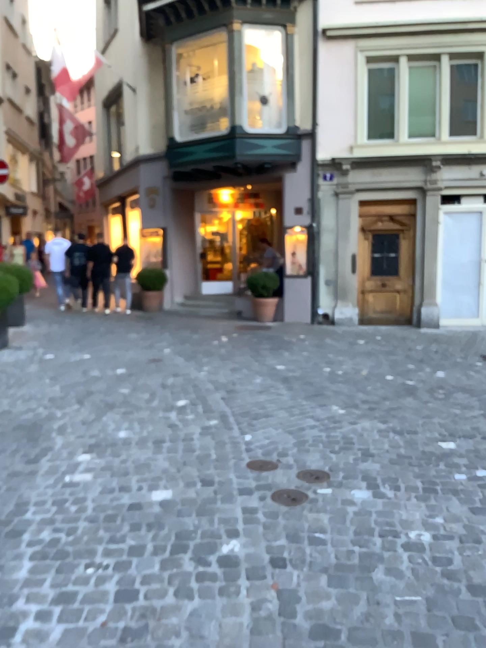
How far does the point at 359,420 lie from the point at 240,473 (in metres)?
1.36

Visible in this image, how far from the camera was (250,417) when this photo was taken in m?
4.41

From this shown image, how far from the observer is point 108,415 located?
4508mm

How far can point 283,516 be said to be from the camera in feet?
8.88

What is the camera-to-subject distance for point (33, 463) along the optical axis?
346 centimetres

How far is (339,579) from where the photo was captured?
2.17 meters

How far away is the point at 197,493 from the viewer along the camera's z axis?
2.98 meters

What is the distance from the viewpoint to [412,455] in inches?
136

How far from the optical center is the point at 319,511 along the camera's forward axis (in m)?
2.75

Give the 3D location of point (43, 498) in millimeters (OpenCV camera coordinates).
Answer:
(-1070, 978, 2951)

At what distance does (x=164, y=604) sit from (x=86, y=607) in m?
0.29

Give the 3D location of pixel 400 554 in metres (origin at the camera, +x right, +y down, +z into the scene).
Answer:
(0.67, 1.01, 2.34)

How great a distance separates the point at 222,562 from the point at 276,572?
23 centimetres

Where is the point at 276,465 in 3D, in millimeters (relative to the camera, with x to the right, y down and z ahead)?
(209, 915, 3371)

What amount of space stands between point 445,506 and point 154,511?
57.8 inches

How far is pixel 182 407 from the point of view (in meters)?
4.71
